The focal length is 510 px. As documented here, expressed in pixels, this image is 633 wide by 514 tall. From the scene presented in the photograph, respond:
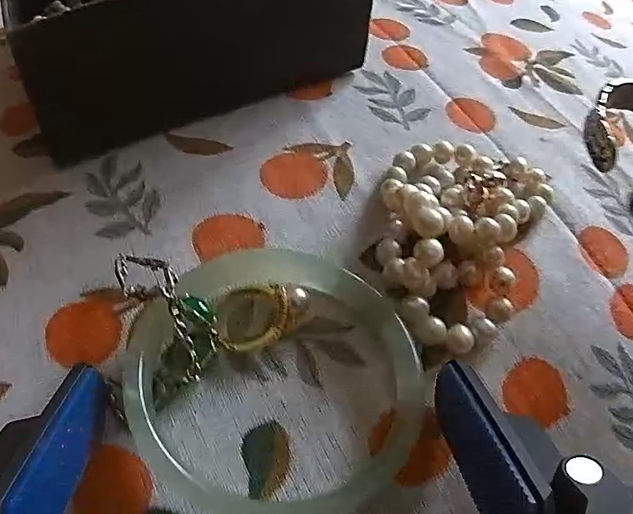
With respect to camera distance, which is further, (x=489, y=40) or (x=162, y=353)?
(x=489, y=40)

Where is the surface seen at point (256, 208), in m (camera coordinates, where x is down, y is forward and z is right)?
(-0.015, 0.156, -0.018)

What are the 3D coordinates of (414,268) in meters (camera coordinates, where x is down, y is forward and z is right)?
(0.003, 0.134, 0.026)

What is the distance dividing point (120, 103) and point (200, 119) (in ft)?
0.110

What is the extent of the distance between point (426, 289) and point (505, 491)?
68 mm

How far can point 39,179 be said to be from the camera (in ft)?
0.514

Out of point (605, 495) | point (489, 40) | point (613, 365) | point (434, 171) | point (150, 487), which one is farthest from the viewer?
point (489, 40)

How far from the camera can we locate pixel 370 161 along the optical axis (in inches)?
6.77

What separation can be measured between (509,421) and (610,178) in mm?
135

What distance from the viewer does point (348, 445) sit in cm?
11.7

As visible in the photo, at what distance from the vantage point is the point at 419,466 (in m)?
0.115

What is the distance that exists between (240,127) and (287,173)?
28mm

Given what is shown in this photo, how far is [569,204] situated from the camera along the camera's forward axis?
0.554ft

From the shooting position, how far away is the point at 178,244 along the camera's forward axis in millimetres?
146

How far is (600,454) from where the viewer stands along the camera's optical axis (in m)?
0.118

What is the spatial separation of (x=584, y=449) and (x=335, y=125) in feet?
0.442

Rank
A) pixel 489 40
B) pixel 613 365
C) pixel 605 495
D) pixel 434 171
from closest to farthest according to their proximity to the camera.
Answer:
1. pixel 605 495
2. pixel 613 365
3. pixel 434 171
4. pixel 489 40

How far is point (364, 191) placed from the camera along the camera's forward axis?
0.164 meters

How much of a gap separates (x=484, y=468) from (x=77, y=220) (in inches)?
5.25

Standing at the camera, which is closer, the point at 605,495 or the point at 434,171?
the point at 605,495

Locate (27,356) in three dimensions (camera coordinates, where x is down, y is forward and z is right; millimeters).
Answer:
(28, 121, -77)

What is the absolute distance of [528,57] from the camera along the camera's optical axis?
22.4cm

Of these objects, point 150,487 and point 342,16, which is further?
point 342,16
